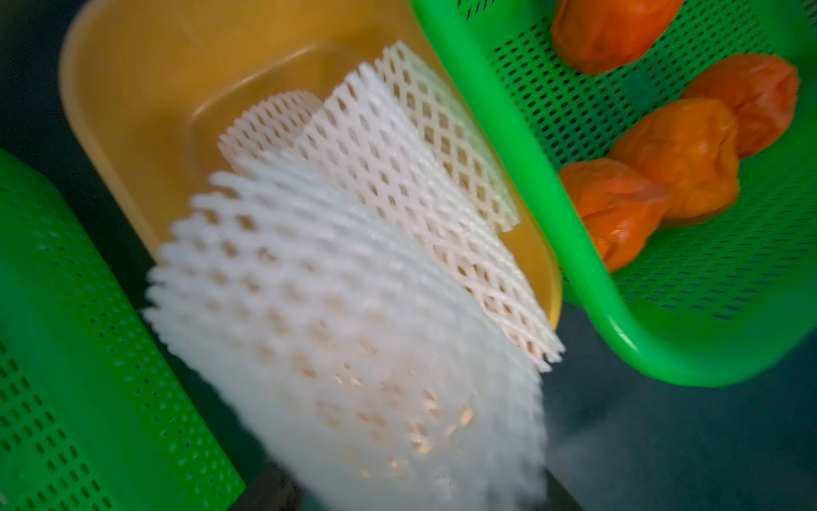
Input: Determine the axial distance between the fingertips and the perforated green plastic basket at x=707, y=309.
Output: 2.7 inches.
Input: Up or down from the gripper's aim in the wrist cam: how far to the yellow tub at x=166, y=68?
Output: Up 4.3 inches.
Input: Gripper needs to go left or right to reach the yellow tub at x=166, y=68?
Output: Left.
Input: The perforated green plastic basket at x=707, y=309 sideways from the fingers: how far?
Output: Right 6.6 inches.
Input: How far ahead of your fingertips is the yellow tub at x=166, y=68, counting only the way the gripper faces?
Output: 4.5 inches.
